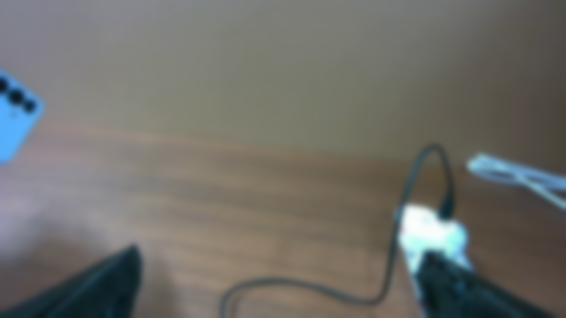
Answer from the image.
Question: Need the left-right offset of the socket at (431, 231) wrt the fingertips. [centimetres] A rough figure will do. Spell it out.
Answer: Seventeen centimetres right

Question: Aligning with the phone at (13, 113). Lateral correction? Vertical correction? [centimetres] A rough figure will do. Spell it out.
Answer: Twenty-four centimetres left, zero centimetres up

